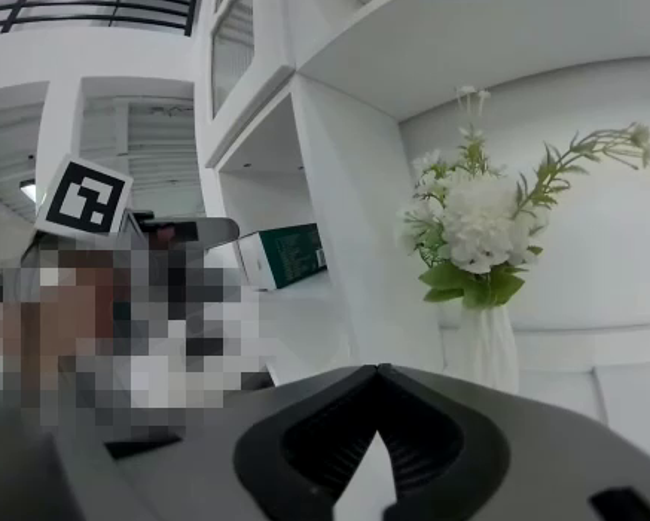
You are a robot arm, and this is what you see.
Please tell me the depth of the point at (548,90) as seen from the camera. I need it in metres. 0.174 metres
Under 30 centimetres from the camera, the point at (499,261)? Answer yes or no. yes
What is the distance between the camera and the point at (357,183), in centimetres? 26.3 centimetres
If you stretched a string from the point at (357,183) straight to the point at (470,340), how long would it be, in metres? 0.218 metres
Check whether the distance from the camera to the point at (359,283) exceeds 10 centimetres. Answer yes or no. yes
